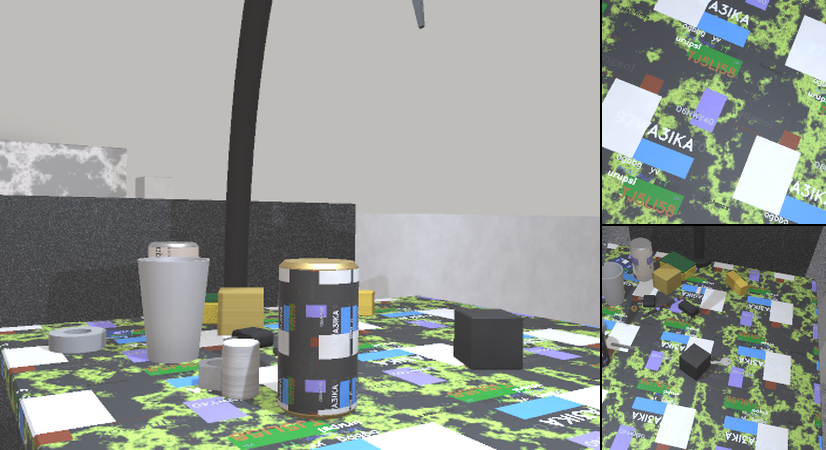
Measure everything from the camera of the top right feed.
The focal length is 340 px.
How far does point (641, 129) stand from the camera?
1.612ft

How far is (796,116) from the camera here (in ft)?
1.627

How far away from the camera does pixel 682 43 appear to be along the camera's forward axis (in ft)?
1.728

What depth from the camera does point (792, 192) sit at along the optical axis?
46.6 centimetres

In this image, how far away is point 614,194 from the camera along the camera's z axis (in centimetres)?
46.8
